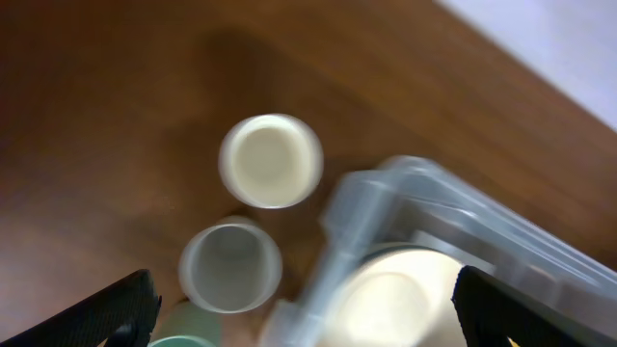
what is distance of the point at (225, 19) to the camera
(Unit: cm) I'd say 32.5 centimetres.
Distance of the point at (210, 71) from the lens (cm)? Estimated at 32.6 centimetres.
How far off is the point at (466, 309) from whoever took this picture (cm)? Roughly 9.0 centimetres.
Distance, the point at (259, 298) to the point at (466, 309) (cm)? Looks like 21.1 centimetres.
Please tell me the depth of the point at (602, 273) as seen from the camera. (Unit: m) The camera is 0.454 metres from the point at (602, 273).
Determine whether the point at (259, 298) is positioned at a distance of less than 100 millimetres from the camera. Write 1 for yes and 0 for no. 0
